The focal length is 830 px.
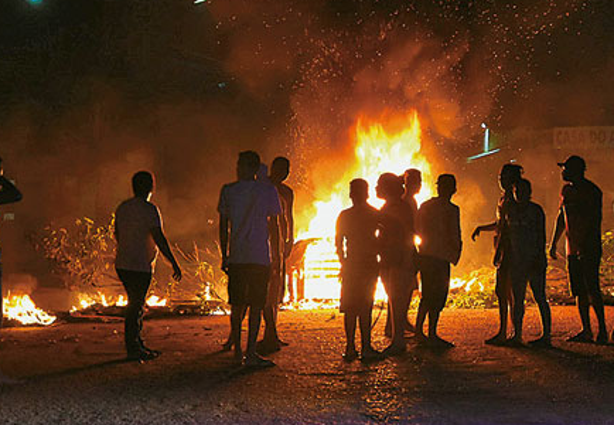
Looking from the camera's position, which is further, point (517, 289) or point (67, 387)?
point (517, 289)

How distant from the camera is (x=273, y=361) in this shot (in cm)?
784

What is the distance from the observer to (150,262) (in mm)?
8188

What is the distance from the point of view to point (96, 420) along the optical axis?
566cm

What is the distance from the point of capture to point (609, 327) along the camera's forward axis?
1019 centimetres

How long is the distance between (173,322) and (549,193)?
2207 cm

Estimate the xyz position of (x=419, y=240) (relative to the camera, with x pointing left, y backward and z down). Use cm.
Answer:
(-125, -913, 31)

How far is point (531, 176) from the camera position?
1247 inches

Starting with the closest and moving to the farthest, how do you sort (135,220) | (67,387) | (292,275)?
(67,387) < (135,220) < (292,275)

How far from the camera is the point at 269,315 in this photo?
8450 mm

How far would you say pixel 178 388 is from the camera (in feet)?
21.9

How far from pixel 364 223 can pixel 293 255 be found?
4.67 m

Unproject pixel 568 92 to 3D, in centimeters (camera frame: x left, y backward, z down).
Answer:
(-970, -3040, -445)

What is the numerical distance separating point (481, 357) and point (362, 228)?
5.63ft

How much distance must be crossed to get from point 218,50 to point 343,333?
17.7 metres

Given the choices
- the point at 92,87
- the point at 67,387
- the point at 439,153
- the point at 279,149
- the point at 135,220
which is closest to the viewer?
the point at 67,387

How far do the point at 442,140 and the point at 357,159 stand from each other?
22708mm

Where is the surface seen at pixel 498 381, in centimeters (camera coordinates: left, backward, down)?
(-159, -678, 140)

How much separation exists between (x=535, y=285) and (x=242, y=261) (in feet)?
10.6

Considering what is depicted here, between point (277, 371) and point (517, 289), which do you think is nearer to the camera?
point (277, 371)

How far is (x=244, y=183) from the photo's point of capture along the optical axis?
768 centimetres

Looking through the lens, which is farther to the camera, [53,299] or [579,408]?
[53,299]

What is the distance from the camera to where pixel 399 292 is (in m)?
8.26
